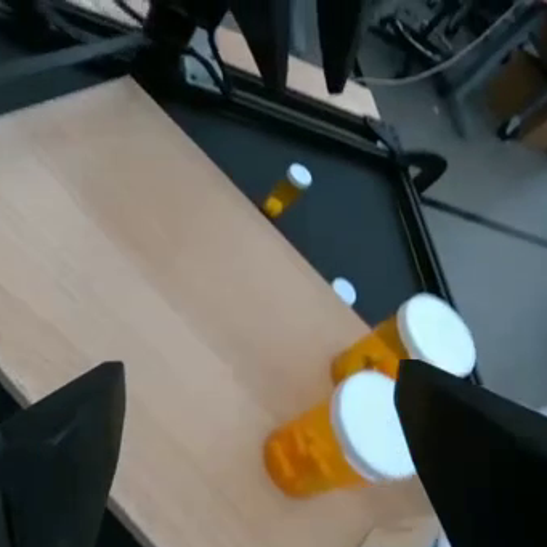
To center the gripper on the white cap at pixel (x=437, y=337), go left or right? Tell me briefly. In this image, the white cap at pixel (x=437, y=337) sits on the gripper's right.
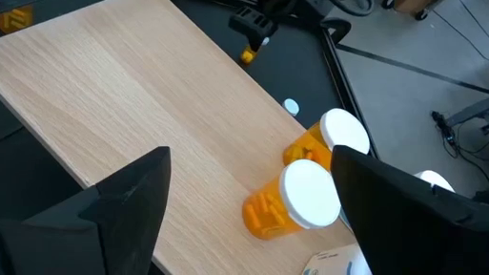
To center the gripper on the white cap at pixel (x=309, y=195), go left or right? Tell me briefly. In this image, the white cap at pixel (x=309, y=195) sits on the gripper's right.
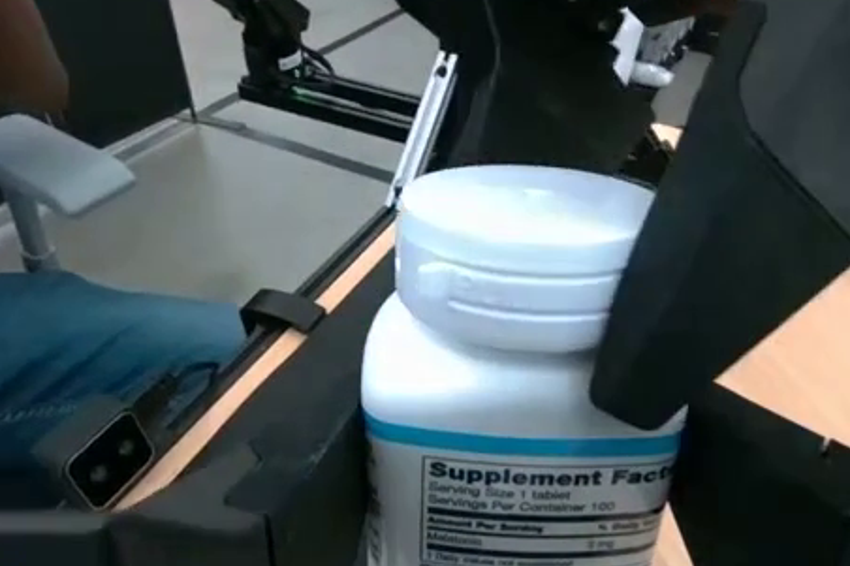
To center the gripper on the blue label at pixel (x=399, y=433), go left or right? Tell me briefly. In this image, the blue label at pixel (x=399, y=433) sits on the gripper's left.
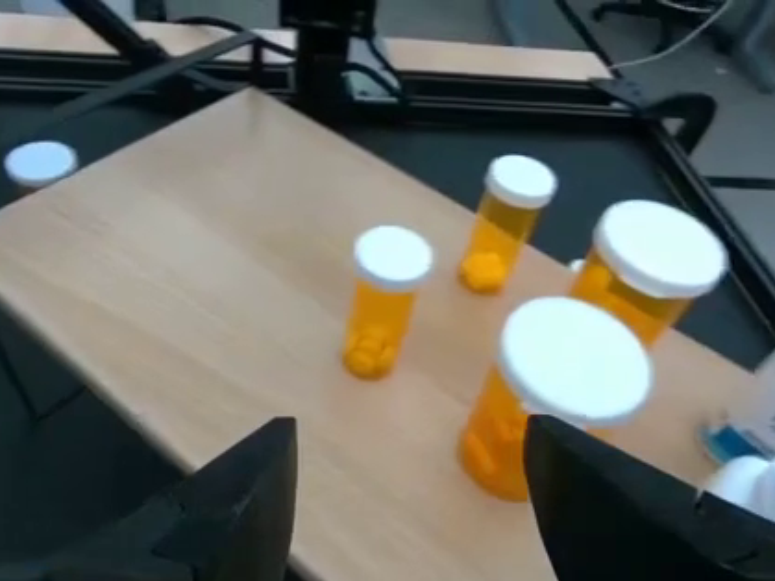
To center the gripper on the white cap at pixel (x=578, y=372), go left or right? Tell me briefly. In this image, the white cap at pixel (x=578, y=372) sits on the gripper's right.
